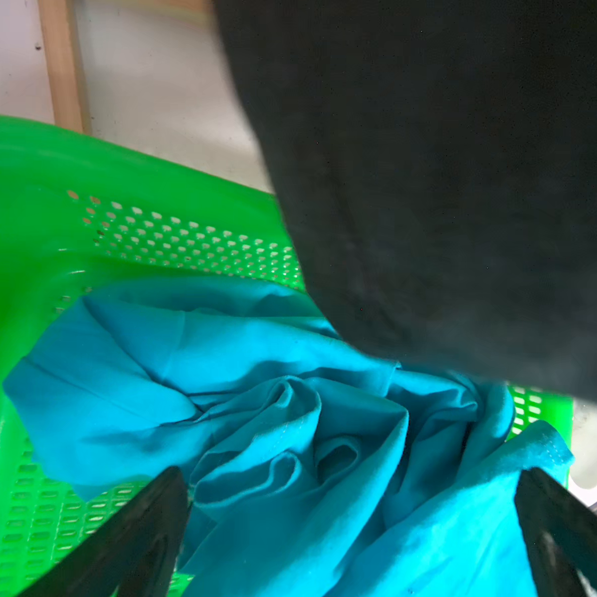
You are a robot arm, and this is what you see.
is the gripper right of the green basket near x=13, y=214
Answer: yes
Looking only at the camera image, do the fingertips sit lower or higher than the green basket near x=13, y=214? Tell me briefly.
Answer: In the camera image, the fingertips appear lower than the green basket near x=13, y=214.
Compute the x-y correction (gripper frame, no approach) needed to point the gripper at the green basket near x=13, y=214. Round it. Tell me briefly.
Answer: Shift 13cm to the left and 6cm up.
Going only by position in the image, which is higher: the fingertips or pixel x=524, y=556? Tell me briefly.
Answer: The fingertips are higher in the image.
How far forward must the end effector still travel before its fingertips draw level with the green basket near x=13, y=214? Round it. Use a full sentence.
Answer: The remaining forward travel before the fingers are even with the green basket near x=13, y=214 is 6cm.
